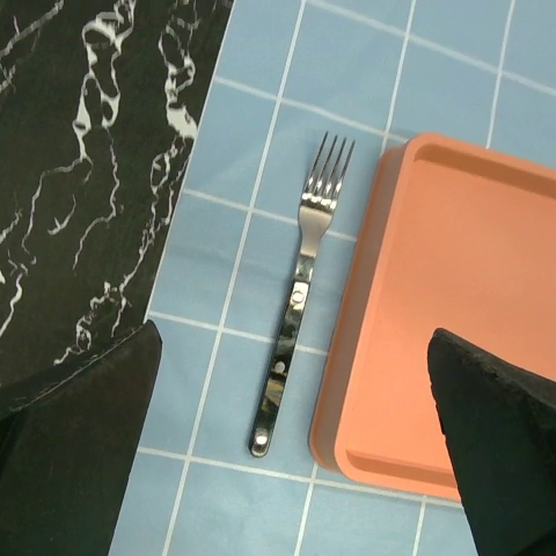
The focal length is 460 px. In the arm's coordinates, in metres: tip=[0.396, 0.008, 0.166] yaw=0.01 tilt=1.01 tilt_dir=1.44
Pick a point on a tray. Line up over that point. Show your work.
Tray: at (542, 265)
Spot straight below the gripper: (243, 337)
Gap right in the picture ~ 0.215 m
Gap up in the picture ~ 0.053 m
Picture right, in the arm's axes = (cos(yaw), sin(yaw)) = (cos(0.01), sin(0.01)) = (1.000, 0.010)
Picture up, in the arm's axes = (-sin(yaw), cos(yaw)) = (-0.010, 1.000)
Move = gap right * picture right + gap up * picture up = 0.215 * (1.000, 0.010) + 0.053 * (-0.010, 1.000) = (0.214, 0.055) m
Goal = tip + move = (0.396, 0.008) + (0.214, 0.055) = (0.610, 0.063) m
Distance to move = sqrt(0.214**2 + 0.055**2) = 0.221 m
Lined up before moving (within 0.02 m)? 0.221 >= 0.02, so no
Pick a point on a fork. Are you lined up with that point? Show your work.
Fork: at (321, 190)
Spot straight below the gripper: (243, 337)
Gap right in the picture ~ 0.051 m
Gap up in the picture ~ 0.100 m
Picture right, in the arm's axes = (cos(yaw), sin(yaw)) = (cos(0.01), sin(0.01)) = (1.000, 0.010)
Picture up, in the arm's axes = (-sin(yaw), cos(yaw)) = (-0.010, 1.000)
Move = gap right * picture right + gap up * picture up = 0.051 * (1.000, 0.010) + 0.100 * (-0.010, 1.000) = (0.050, 0.101) m
Goal = tip + move = (0.396, 0.008) + (0.050, 0.101) = (0.446, 0.109) m
Distance to move = sqrt(0.050**2 + 0.101**2) = 0.113 m
Lined up (within 0.02 m)? 0.113 >= 0.02, so no
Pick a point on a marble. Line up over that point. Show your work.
Marble: at (68, 101)
Spot straight below the gripper: (243, 337)
Gap right in the picture ~ -0.115 m
Gap up in the picture ~ 0.148 m
Picture right, in the arm's axes = (cos(yaw), sin(yaw)) = (cos(0.01), sin(0.01)) = (1.000, 0.010)
Picture up, in the arm's axes = (-sin(yaw), cos(yaw)) = (-0.010, 1.000)
Move = gap right * picture right + gap up * picture up = -0.115 * (1.000, 0.010) + 0.148 * (-0.010, 1.000) = (-0.116, 0.147) m
Goal = tip + move = (0.396, 0.008) + (-0.116, 0.147) = (0.280, 0.155) m
Distance to move = sqrt((-0.116)**2 + 0.147**2) = 0.187 m
Lined up before moving (within 0.02 m)? 0.187 >= 0.02, so no
